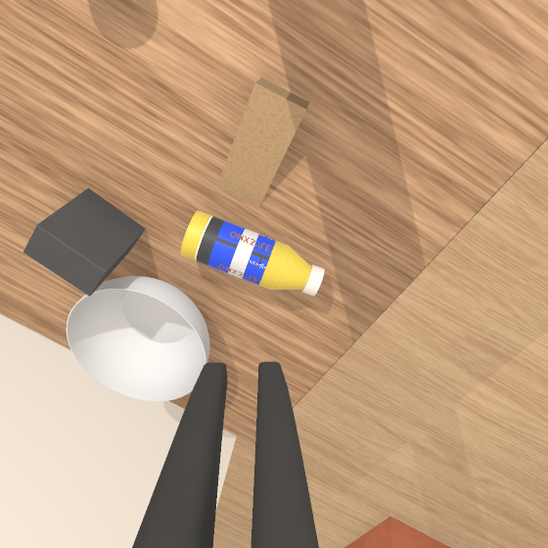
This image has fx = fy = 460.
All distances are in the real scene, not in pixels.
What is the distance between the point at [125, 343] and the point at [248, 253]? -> Roughly 8.9 inches
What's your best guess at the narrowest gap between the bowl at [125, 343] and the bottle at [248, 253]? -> Roughly 1.5 inches
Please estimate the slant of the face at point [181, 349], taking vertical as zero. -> Roughly 47 degrees
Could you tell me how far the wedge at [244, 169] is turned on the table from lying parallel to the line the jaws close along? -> Roughly 65 degrees
